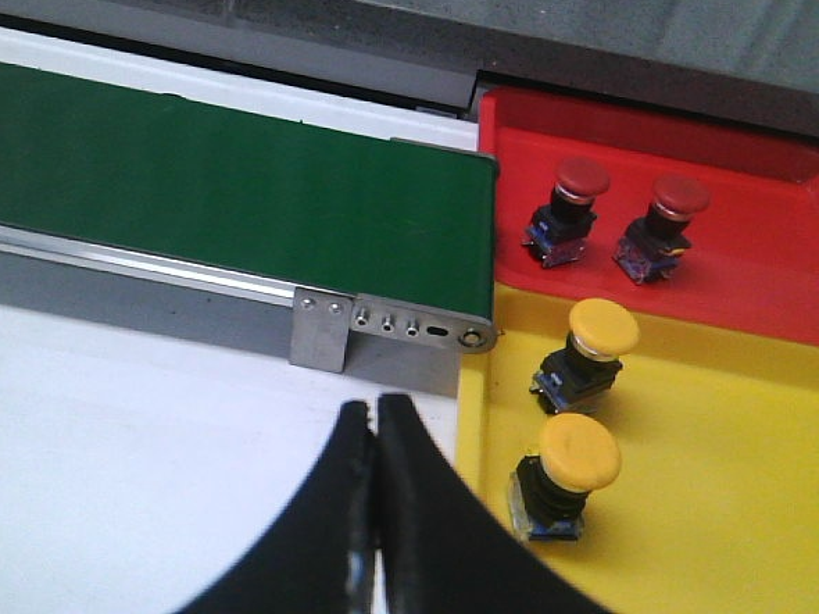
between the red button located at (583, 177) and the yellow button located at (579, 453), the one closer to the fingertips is the yellow button.
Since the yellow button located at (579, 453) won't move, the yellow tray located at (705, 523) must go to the left in the image to meet it.
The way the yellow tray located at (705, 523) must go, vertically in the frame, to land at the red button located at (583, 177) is up.
